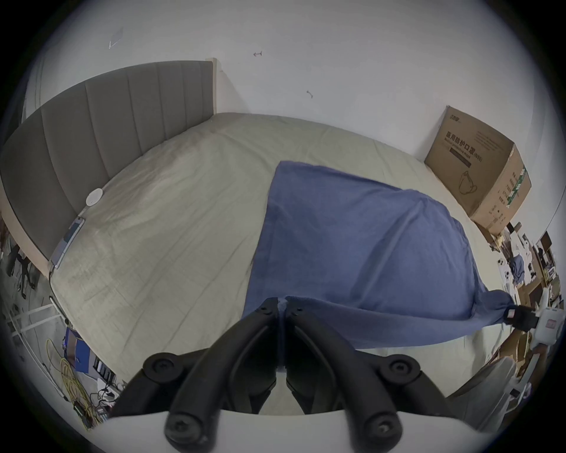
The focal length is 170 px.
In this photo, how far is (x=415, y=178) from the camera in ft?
1.85

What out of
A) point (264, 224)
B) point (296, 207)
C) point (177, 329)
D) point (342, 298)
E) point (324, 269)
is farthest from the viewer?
point (296, 207)

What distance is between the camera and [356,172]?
461 mm

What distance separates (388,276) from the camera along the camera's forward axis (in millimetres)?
234

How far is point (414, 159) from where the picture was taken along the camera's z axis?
2.666 ft

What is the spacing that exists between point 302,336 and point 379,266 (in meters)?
0.23

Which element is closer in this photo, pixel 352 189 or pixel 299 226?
pixel 299 226

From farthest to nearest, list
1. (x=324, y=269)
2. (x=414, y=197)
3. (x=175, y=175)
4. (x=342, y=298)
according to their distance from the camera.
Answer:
(x=414, y=197), (x=175, y=175), (x=324, y=269), (x=342, y=298)

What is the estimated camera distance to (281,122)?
0.76m

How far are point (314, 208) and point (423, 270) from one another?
0.26 metres

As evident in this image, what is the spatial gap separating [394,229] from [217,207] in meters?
0.37

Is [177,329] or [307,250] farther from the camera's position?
[307,250]

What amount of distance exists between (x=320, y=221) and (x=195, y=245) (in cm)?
21.7

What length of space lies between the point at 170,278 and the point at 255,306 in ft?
0.41

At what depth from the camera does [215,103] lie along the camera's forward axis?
845mm

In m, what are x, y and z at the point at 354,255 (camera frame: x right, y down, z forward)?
(0.118, 0.047, 0.259)

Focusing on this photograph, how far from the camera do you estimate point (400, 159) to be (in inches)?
27.73

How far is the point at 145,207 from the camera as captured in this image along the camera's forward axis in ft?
0.89

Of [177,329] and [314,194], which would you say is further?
[314,194]

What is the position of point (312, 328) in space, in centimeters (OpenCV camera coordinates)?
(1.4, 4.9, 7.1)

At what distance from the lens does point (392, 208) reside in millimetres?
369

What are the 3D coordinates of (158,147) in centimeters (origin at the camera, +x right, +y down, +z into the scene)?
(-47.4, -30.1, 47.3)

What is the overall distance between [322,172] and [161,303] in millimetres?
445
